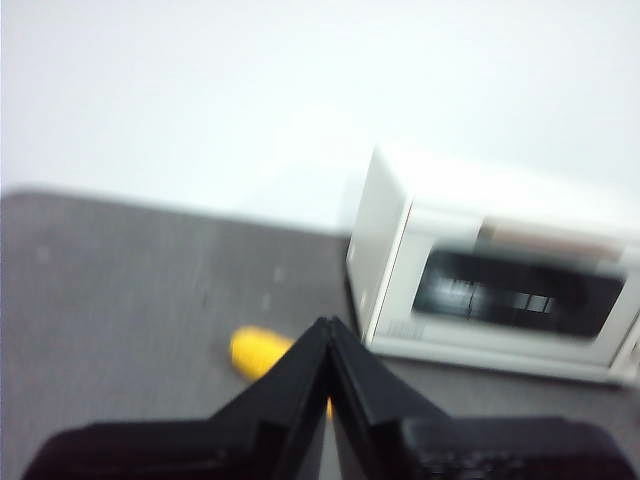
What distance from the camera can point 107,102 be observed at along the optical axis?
2.344ft

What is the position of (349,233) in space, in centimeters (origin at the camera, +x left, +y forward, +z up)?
(-4.1, 84.9, 1.4)

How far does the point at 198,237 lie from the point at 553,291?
1.678 feet

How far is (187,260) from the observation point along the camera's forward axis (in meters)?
0.65

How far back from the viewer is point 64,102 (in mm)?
709

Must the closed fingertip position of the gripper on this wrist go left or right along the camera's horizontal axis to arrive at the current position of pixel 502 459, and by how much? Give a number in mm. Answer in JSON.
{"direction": "right", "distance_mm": 19}

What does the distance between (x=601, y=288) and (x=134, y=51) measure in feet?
2.31

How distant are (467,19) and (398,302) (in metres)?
0.48

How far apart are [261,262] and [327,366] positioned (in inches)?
23.32

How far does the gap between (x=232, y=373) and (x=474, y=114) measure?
57.6 cm

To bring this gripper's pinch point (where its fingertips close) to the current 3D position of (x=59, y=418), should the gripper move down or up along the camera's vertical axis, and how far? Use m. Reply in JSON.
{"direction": "down", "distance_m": 0.118}

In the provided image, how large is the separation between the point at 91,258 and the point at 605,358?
0.66 m

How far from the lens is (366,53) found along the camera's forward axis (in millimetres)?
713

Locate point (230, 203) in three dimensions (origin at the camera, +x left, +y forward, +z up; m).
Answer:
(0.172, 0.803, 0.066)

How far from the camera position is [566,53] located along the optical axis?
28.99 inches

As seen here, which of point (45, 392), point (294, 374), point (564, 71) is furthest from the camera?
point (564, 71)

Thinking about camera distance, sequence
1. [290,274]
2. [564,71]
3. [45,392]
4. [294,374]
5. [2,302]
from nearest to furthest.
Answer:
[294,374]
[45,392]
[2,302]
[290,274]
[564,71]

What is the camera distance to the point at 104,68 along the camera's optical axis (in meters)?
0.69

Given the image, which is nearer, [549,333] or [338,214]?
[549,333]

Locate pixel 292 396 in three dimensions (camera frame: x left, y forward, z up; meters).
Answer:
(0.007, 0.086, -0.030)

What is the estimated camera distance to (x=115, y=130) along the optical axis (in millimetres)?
733

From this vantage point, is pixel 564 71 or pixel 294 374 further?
pixel 564 71

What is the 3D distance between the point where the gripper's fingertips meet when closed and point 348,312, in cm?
49.7

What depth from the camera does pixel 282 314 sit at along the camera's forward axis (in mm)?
579

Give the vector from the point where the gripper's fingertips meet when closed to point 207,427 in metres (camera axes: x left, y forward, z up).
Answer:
(0.016, -0.066, 0.006)

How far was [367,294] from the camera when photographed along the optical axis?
0.53 meters
